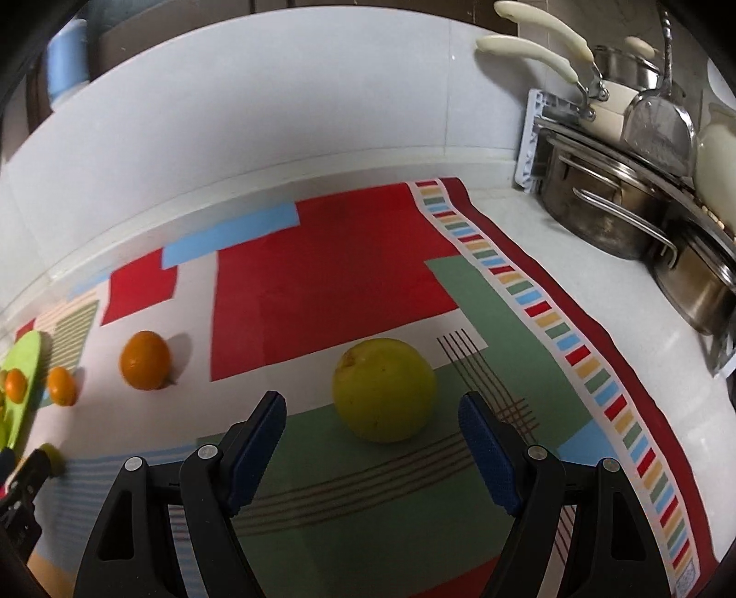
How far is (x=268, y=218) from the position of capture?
0.269 meters

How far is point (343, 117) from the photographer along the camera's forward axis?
25.2 centimetres

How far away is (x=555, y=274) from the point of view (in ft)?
0.741

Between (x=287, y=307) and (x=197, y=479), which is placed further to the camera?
(x=287, y=307)

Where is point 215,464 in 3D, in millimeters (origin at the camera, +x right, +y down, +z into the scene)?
(-45, 42, 64)

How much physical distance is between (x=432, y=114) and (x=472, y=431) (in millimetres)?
345

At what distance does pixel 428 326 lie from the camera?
18.6 centimetres

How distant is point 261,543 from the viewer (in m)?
0.095

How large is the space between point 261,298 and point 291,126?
189 millimetres

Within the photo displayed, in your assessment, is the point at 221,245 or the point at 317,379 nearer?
the point at 317,379

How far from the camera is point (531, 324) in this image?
18.4cm

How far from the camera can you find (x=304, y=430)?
0.138 m

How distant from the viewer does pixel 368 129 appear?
0.273m

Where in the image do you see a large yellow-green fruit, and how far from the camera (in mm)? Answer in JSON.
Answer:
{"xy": [384, 391], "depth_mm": 108}

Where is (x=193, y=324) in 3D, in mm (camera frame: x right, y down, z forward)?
(-140, 7, 191)

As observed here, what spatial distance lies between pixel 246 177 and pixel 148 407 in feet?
0.803

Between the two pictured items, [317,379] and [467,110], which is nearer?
[317,379]

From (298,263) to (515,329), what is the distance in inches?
7.01
